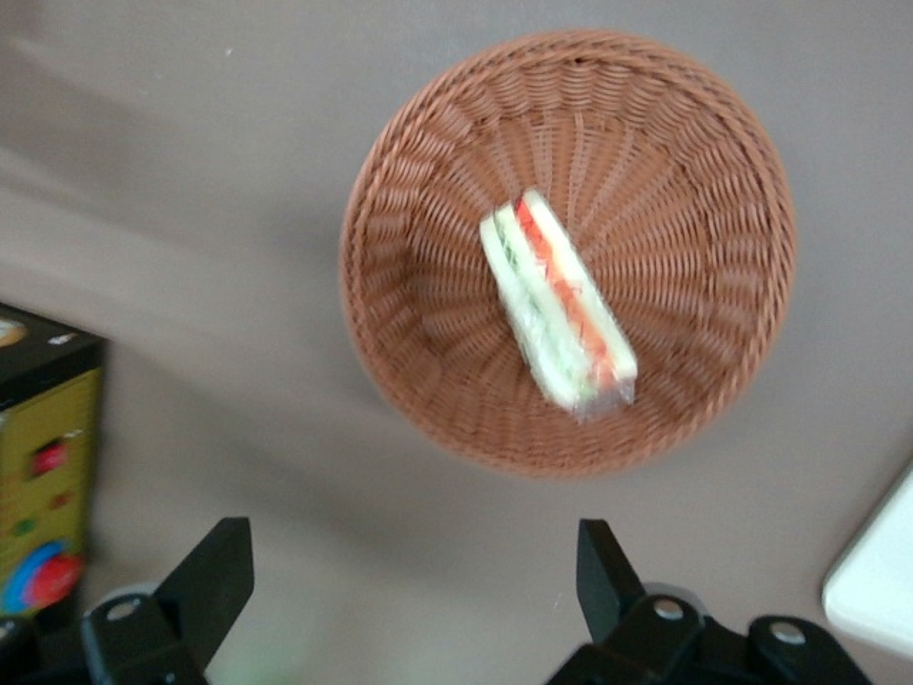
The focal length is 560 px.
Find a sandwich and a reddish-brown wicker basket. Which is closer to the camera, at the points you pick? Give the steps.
Sandwich: pixel (557, 321), depth ≈ 32.4 cm
Reddish-brown wicker basket: pixel (414, 386), depth ≈ 41.2 cm
Depths: 32.4 < 41.2
Answer: sandwich
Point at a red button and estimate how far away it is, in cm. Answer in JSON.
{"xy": [52, 457], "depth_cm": 43.6}
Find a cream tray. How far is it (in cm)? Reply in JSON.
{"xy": [878, 585], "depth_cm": 46.7}
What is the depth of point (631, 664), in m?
0.084
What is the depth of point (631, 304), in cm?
40.7
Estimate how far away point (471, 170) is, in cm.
39.1
